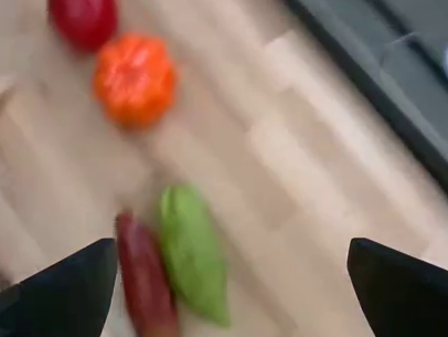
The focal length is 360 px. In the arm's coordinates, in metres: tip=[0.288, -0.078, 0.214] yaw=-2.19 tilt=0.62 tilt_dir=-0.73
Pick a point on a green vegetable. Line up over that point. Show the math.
Green vegetable: pixel (193, 260)
Where the gripper would land: (202, 276)
Error right in the picture ≈ -0.007 m
Error up in the picture ≈ 0.012 m
Picture right, in the arm's axes = (cos(yaw), sin(yaw)) = (cos(-2.19), sin(-2.19)) = (-0.580, -0.814)
Picture up, in the arm's axes = (-sin(yaw), cos(yaw)) = (0.814, -0.580)
Move = error right × picture right + error up × picture up = -0.007 × (-0.580, -0.814) + 0.012 × (0.814, -0.580) = (0.014, -0.001) m
New position = tip + move = (0.288, -0.078) + (0.014, -0.001) = (0.302, -0.079) m
Length of the move = √(0.014² + (-0.001)²) = 0.014 m
Lined up before moving (within 0.02 m)? 0.014 < 0.02, so yes
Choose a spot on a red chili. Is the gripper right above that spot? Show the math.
Red chili: pixel (146, 290)
Where the gripper would land: (202, 276)
Error right in the picture ≈ -0.044 m
Error up in the picture ≈ -0.012 m
Picture right, in the arm's axes = (cos(yaw), sin(yaw)) = (cos(-2.19), sin(-2.19)) = (-0.580, -0.814)
Picture up, in the arm's axes = (-sin(yaw), cos(yaw)) = (0.814, -0.580)
Move = error right × picture right + error up × picture up = -0.044 × (-0.580, -0.814) + (-0.012) × (0.814, -0.580) = (0.016, 0.043) m
New position = tip + move = (0.288, -0.078) + (0.016, 0.043) = (0.304, -0.035) m
Length of the move = √(0.016² + 0.043²) = 0.046 m
Lined up (within 0.02 m)? 0.046 ≥ 0.02, so no
